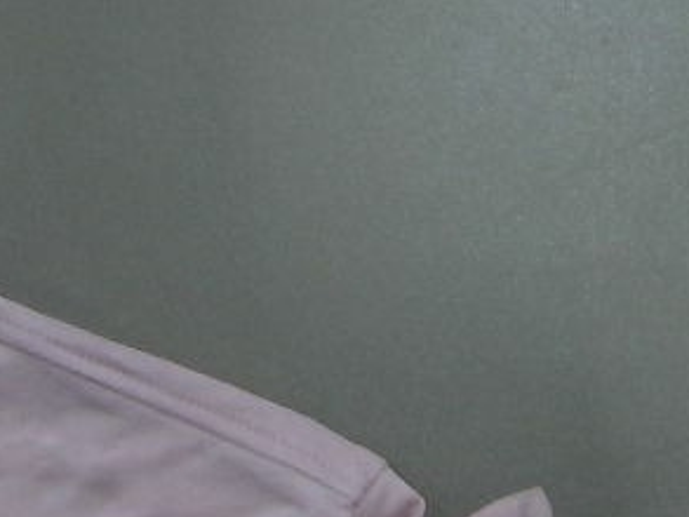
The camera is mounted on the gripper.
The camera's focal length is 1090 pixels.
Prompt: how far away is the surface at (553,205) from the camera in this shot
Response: 27.7 centimeters

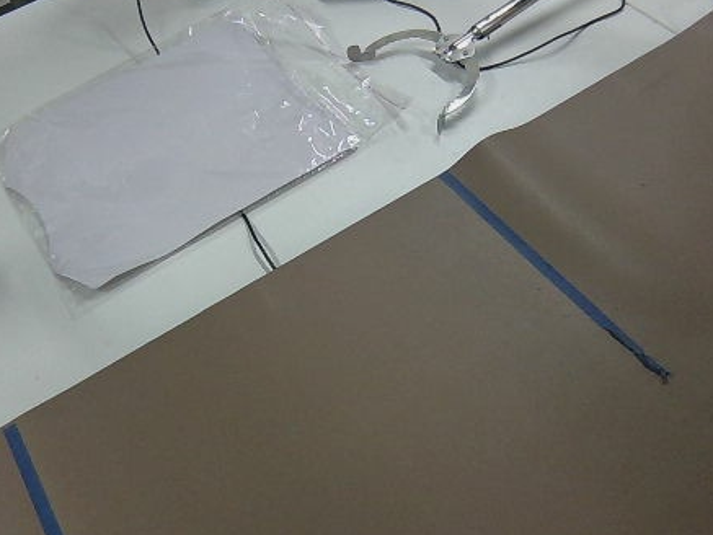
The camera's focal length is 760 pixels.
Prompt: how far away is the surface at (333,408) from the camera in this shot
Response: 53.9 centimeters

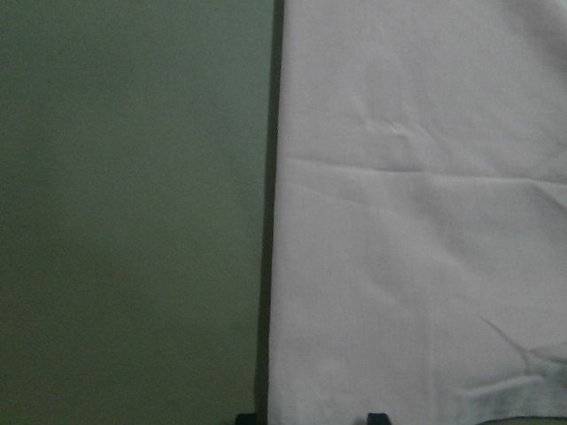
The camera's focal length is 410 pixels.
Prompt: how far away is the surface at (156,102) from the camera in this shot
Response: 16.6 centimeters

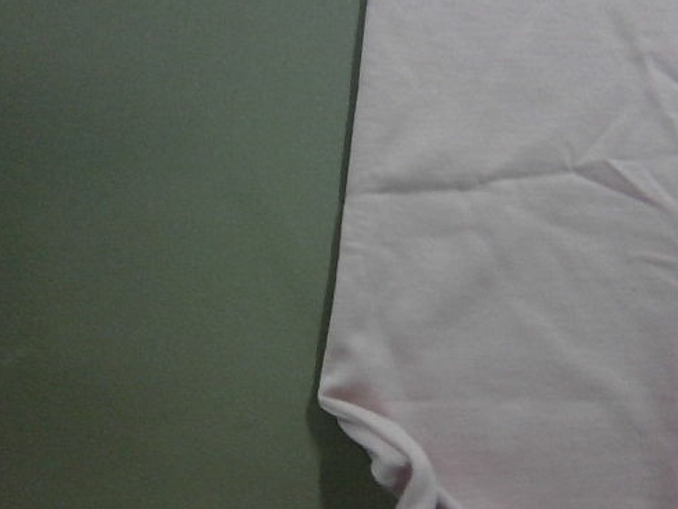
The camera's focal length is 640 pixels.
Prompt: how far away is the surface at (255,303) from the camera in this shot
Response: 18.4 centimeters

